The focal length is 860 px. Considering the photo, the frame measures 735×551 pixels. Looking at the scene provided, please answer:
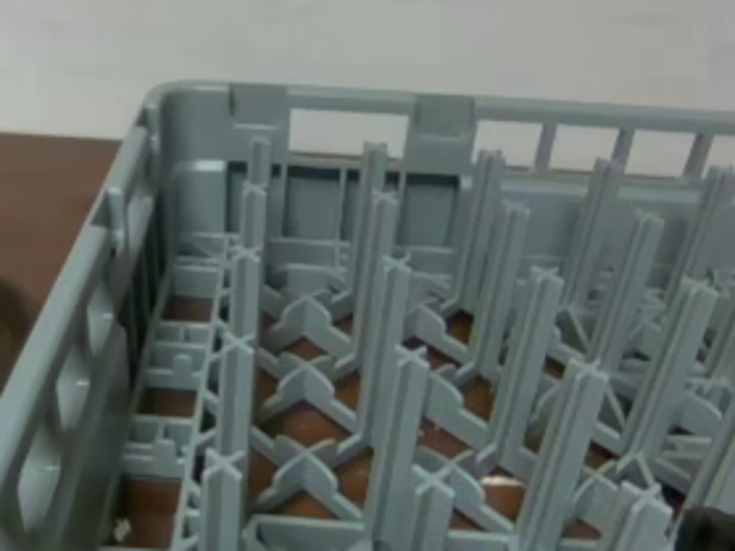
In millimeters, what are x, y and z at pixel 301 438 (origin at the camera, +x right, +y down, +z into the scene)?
(-27, 66, 346)

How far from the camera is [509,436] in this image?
0.347m

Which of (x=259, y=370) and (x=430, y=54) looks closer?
(x=259, y=370)

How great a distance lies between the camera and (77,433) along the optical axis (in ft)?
0.833

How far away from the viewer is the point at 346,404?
0.367 meters

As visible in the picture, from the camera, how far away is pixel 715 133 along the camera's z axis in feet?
1.409

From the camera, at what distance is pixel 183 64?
560mm

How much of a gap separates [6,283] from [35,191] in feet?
0.356

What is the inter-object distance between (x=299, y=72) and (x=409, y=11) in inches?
3.15

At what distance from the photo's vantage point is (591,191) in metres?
0.408

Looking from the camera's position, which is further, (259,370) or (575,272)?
(575,272)

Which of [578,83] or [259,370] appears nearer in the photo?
[259,370]

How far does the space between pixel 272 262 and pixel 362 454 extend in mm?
136

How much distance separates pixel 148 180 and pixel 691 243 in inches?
9.78

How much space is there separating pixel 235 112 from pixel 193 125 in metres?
0.022

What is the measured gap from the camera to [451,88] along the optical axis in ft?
1.894

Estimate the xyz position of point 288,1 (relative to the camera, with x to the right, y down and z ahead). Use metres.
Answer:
(-0.051, -0.175, 0.544)

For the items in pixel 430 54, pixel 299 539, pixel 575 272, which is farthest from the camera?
pixel 430 54

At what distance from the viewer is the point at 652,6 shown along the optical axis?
1.829 ft

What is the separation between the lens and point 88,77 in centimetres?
56.1

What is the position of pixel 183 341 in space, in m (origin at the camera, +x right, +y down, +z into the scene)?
(-0.084, 0.030, 0.379)

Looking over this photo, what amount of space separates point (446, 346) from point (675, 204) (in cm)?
12.6

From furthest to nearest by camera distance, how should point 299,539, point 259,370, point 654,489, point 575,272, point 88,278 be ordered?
point 575,272
point 259,370
point 654,489
point 299,539
point 88,278
